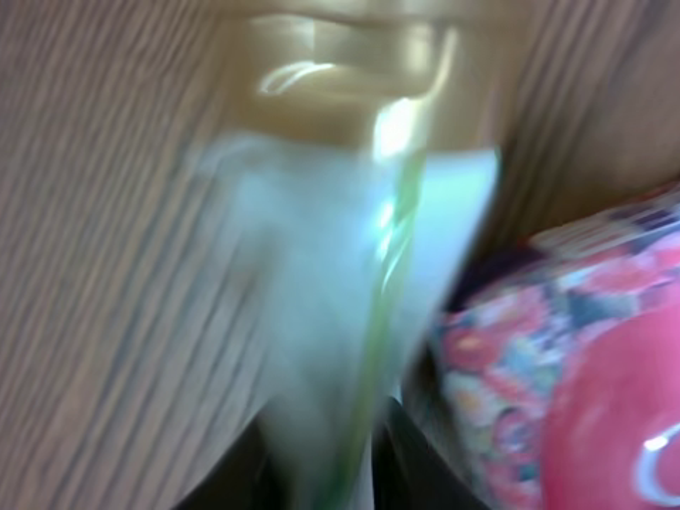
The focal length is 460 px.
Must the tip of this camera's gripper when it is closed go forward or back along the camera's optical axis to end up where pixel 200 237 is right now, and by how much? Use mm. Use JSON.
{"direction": "forward", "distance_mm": 64}

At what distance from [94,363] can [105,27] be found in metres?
0.120

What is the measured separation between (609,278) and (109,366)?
157mm

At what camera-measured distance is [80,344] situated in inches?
6.41

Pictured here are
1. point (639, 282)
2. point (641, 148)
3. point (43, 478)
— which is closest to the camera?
point (639, 282)

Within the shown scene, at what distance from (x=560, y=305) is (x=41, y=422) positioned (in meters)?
0.177

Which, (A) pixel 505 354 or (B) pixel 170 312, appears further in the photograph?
(B) pixel 170 312

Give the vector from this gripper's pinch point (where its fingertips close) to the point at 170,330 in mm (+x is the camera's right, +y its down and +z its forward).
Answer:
(-57, -8, 65)

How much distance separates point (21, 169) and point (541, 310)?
6.95 inches

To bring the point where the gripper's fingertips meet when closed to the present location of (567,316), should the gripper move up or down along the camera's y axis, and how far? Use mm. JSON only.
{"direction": "up", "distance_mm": 22}

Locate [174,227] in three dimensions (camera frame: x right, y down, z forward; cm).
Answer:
(-5.8, -1.0, 15.9)

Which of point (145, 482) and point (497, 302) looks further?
point (145, 482)

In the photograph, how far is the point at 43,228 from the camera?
0.536 ft

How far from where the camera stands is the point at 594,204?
146mm

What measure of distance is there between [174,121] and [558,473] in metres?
0.151

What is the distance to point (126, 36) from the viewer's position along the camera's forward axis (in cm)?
15.9

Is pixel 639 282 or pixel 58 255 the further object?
pixel 58 255

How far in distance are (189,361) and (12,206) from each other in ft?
0.285

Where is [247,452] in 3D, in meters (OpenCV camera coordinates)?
(-0.014, 0.030, 0.069)

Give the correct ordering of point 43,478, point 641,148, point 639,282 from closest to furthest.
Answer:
point 639,282 < point 641,148 < point 43,478

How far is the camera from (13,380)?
0.165m

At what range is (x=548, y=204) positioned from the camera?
0.484 feet

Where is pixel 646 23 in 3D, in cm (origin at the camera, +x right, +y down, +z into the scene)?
(9.6, -7.2, 14.4)

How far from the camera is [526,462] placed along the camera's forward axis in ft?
0.308

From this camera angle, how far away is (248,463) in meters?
0.065

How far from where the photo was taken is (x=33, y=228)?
0.164 meters

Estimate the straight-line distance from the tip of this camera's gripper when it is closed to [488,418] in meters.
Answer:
0.032
